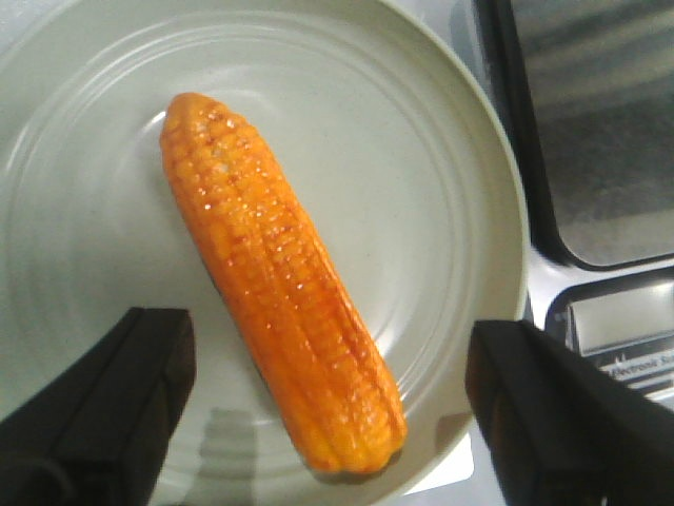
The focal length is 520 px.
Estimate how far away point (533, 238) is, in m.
0.205
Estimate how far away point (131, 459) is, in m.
0.072
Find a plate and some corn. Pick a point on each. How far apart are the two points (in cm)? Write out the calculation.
Plate: pixel (387, 139), depth: about 21.4 cm
Corn: pixel (321, 366), depth: about 16.0 cm
Gap in the image plane: about 8.3 cm
Depth gap = 21.4 - 16.0 = 5.4 cm
Total distance = sqrt(gap in the image plane^2 + depth gap^2) = sqrt(8.3^2 + 5.4^2) = 9.9 cm
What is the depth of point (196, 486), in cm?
17.3
